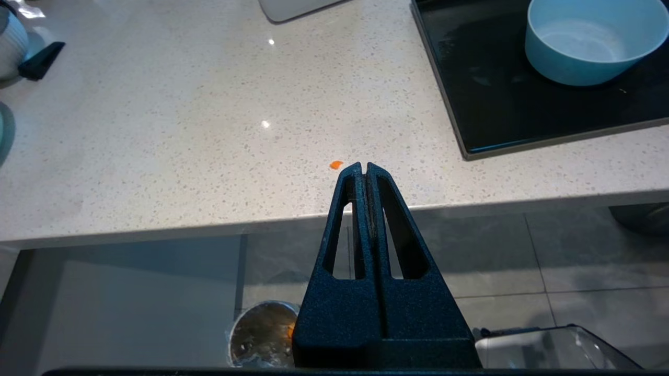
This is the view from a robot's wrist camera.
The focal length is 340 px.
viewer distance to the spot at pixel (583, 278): 1025 mm
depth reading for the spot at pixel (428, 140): 350 mm
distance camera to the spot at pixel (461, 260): 1091 mm
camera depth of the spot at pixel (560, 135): 316 mm
